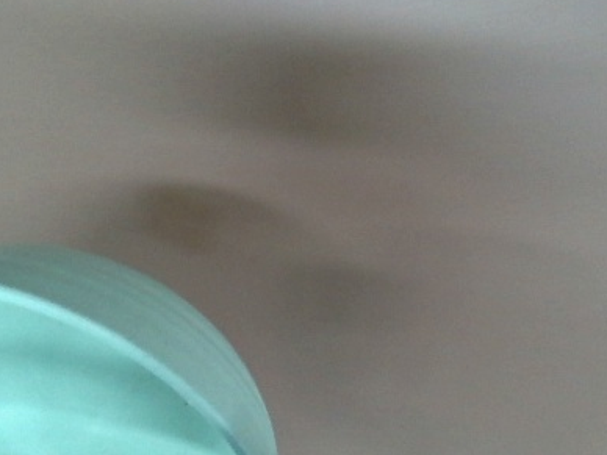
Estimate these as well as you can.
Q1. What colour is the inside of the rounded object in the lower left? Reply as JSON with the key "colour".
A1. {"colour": "mint green"}

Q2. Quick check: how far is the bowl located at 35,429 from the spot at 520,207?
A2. ~0.195 m

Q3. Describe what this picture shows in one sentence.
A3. A rounded, pale green object, possibly a bowl or cup, fills the lower left corner in front of a blurry greyish-brown surface with a few darker smudges.

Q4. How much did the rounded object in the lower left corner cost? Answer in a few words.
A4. Can't tell from the photo.

